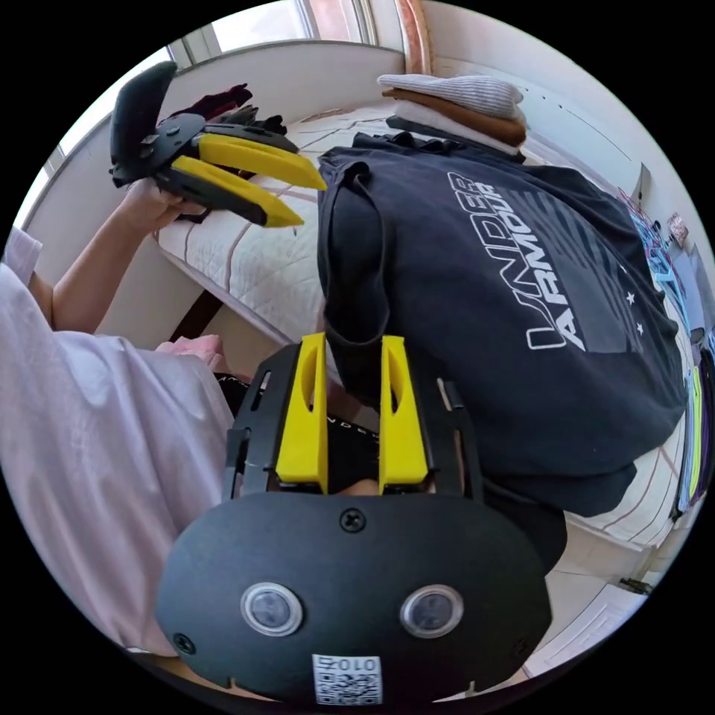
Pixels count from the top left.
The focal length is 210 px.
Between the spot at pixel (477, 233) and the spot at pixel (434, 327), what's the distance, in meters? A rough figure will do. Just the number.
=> 0.12
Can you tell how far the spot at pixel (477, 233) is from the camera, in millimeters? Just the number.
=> 171
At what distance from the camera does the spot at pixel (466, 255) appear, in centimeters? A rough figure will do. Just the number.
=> 16
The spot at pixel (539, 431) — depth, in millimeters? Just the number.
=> 122
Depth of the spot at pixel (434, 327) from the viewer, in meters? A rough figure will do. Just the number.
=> 0.16
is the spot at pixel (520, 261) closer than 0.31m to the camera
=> yep
